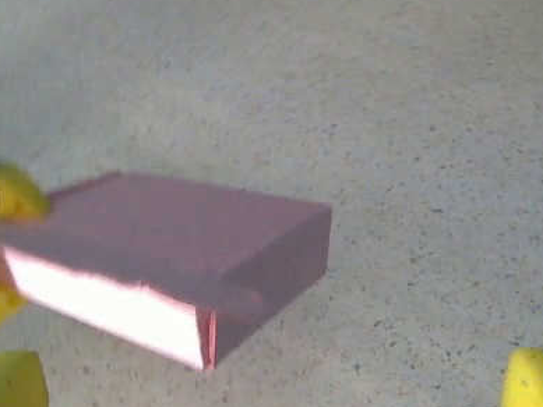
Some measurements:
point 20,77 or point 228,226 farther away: Point 20,77.
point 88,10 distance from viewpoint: 21.7 inches.
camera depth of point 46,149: 18.5 inches.
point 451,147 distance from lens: 16.9 inches.
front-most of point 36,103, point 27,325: Point 27,325.
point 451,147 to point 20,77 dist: 15.8 inches.
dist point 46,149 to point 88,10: 6.8 inches.
